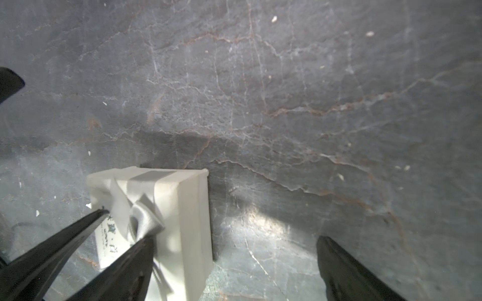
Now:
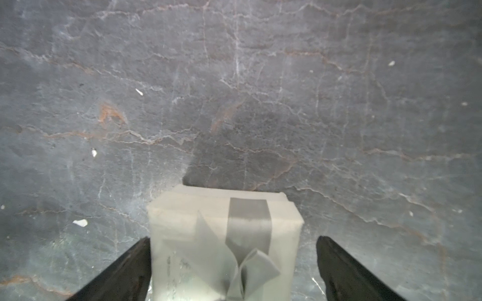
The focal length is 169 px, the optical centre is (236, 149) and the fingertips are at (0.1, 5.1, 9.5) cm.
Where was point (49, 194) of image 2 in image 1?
[73, 186]
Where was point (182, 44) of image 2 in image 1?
[121, 61]
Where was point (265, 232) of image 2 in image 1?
[150, 190]
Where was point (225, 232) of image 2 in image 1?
[125, 190]
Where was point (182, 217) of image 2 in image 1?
[104, 181]
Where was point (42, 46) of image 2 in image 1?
[59, 87]
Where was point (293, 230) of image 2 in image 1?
[169, 190]
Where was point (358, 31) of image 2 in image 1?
[236, 2]
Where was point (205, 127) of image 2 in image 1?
[144, 119]
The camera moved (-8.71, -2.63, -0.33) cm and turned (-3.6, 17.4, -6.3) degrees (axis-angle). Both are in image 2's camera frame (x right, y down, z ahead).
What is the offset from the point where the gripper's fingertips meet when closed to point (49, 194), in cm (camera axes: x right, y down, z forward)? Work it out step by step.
Same point in image 1: (73, 186)
Lens distortion: small
With the camera's turn undone = (73, 186) rotated by (3.6, -17.4, 6.3) degrees = (-75, 160)
Disparity in x = -75 - 49 = -124 px
Pixels from centre = -75 - 236 = -311 px
Depth = (focal length * move right - pixels from centre * move ahead) / disparity = (169 * (-8.71) - (-311) * (-0.33)) / (-124) = (-1471.99 - 102.63) / (-124) = -1574.62 / (-124) = 12.7 cm
Right of the camera ~ -14.1 cm
Down from the camera ~ 3.2 cm
From the fingertips = (right, down, depth) - fingertips = (-14.1, 3.2, 12.7) - (0.1, 5.1, 9.5) = (-14.2, -1.9, 3.2) cm
Between the fingers? no
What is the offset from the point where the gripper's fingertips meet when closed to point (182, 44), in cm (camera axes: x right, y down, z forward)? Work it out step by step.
Same point in image 1: (121, 61)
Lens distortion: small
With the camera's turn undone = (121, 61) rotated by (3.6, -17.4, 6.3) degrees = (31, -6)
Disparity in x = 31 - 182 = -151 px
Pixels from centre = 31 - 236 = -205 px
Depth = (focal length * move right - pixels from centre * move ahead) / disparity = (169 * (-8.71) - (-205) * (-0.33)) / (-151) = (-1471.99 - 67.65) / (-151) = -1539.64 / (-151) = 10.2 cm
Right of the camera ~ -3.3 cm
Down from the camera ~ -5.9 cm
From the fingertips = (right, down, depth) - fingertips = (-3.3, -5.9, 10.2) - (0.1, 5.1, 9.5) = (-3.4, -11.0, 0.7) cm
Between the fingers? no
